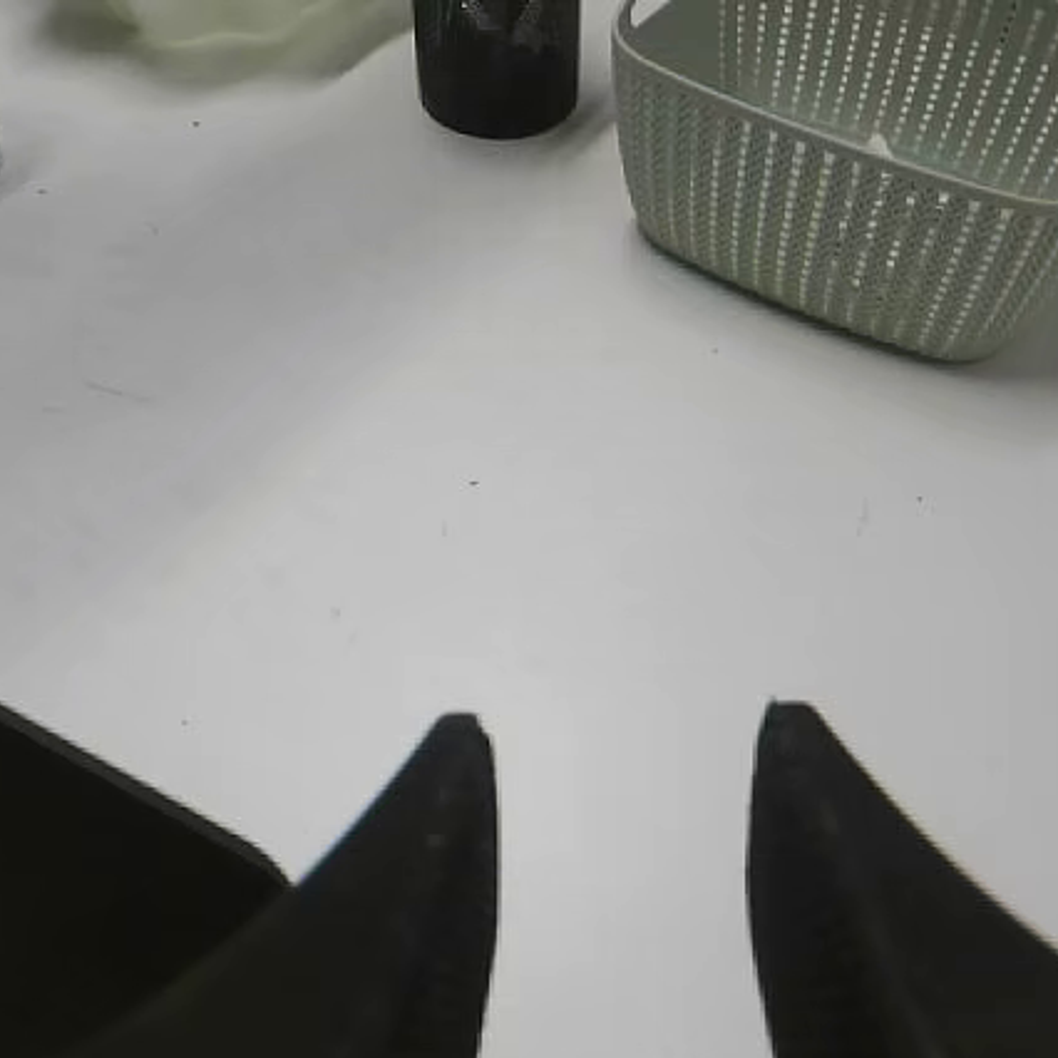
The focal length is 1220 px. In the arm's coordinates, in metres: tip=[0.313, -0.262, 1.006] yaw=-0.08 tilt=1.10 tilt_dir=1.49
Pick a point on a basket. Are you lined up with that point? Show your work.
Basket: at (895, 167)
Where the gripper would land, going straight down: below the image
Offset right in the image: about 0.099 m
Offset up in the image: about 0.315 m
Image right, in the arm's axes = (cos(yaw), sin(yaw)) = (cos(-0.08), sin(-0.08)) = (0.997, -0.080)
Image up, in the arm's axes = (-sin(yaw), cos(yaw)) = (0.080, 0.997)
Move = offset right * image right + offset up * image up = 0.099 * (0.997, -0.080) + 0.315 * (0.080, 0.997) = (0.124, 0.306) m
Target = tip + move = (0.313, -0.262) + (0.124, 0.306) = (0.437, 0.044) m
Distance to move = sqrt(0.124^2 + 0.306^2) = 0.330 m
Lined up (within 0.02 m)? 0.330 >= 0.02, so no
